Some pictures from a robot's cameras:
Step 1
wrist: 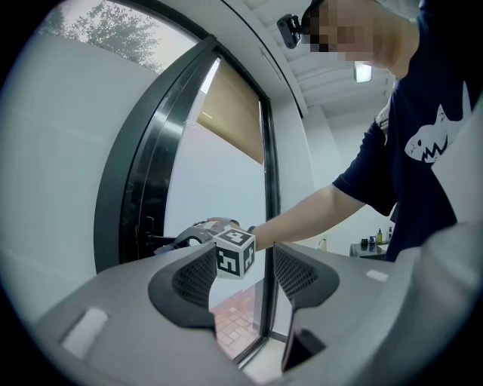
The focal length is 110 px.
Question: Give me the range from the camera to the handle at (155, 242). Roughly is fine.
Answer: about 25 cm

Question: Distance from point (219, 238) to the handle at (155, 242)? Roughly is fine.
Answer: about 22 cm

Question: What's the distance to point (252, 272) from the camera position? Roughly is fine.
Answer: about 61 cm

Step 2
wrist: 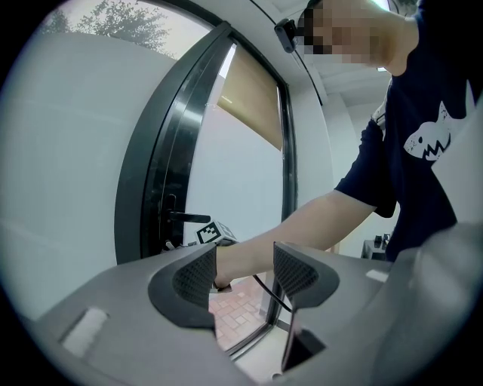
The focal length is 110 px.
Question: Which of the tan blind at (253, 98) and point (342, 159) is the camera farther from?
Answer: point (342, 159)

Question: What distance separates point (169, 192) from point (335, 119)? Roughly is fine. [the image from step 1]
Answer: about 216 cm

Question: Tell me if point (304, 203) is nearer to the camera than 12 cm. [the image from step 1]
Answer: no

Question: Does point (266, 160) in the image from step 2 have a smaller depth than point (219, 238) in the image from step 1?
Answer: no

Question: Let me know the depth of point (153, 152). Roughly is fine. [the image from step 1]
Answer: about 28 cm

